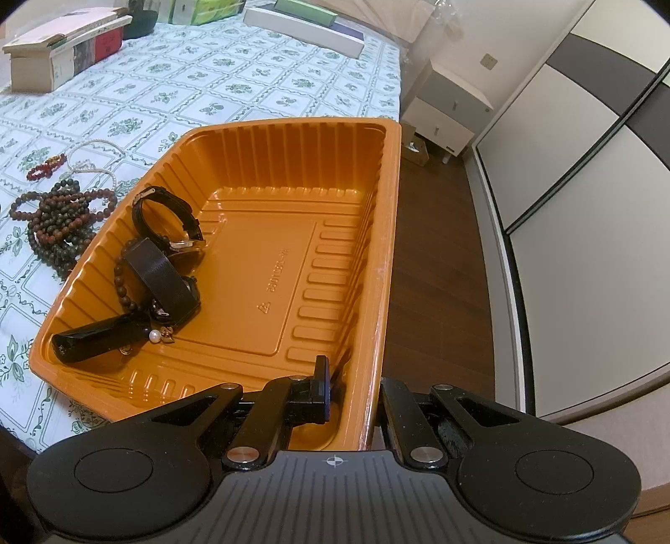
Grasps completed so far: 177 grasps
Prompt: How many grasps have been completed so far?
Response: 177 grasps

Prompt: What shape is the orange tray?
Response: The orange tray is a rectangle with rounded corners.

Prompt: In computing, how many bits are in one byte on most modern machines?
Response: Eight bits

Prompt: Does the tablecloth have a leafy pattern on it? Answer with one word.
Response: Yes

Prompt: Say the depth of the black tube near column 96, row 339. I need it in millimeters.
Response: 157

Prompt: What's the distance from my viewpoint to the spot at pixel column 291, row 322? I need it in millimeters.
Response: 203

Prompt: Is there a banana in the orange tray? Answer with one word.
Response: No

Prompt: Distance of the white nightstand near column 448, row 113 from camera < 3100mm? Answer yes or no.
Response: Yes.

